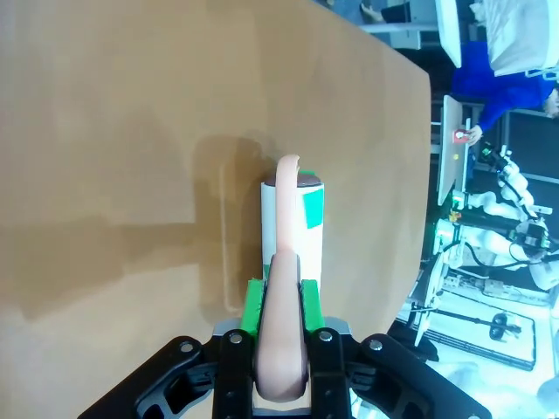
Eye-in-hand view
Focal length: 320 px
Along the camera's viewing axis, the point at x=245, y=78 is 7.8 in out.
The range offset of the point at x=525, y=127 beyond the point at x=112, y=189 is 116.2 in.
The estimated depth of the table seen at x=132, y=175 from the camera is 5.7 in.
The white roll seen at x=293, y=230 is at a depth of 6.4 in.
